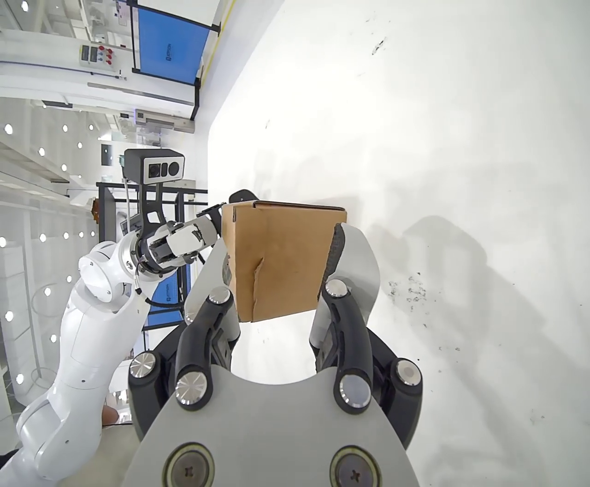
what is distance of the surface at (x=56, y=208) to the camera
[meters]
4.173 meters.
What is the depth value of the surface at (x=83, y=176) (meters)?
4.007 meters.
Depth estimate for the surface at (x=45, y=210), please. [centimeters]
408.6 centimeters.
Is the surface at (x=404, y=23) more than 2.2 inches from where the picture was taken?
Yes.
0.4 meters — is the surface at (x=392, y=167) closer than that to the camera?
Yes.
